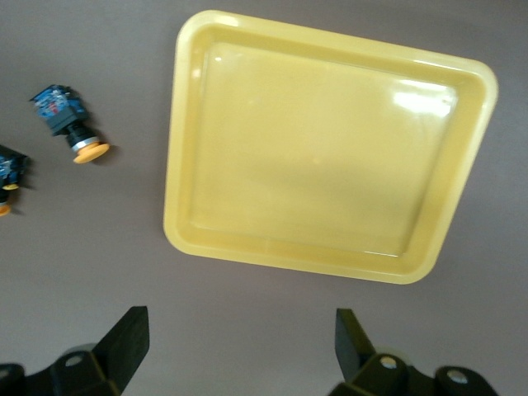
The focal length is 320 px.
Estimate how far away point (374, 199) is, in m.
0.394
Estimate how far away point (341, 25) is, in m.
0.333
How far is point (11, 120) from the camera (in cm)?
36.0
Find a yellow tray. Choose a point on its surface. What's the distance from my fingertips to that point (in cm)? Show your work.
Where the fingertips would meet: at (245, 315), depth ≈ 16.4 cm
Yellow tray: at (330, 148), depth ≈ 37.4 cm
Forward = object depth - fingertip depth = 37.4 - 16.4 = 21.0 cm
Right of the fingertips ≈ 8.6 cm
Down from the fingertips ≈ -12.0 cm
Total distance = √(forward² + right² + down²) = √(21.0² + 8.6² + (-12.0)²) = 25.7 cm
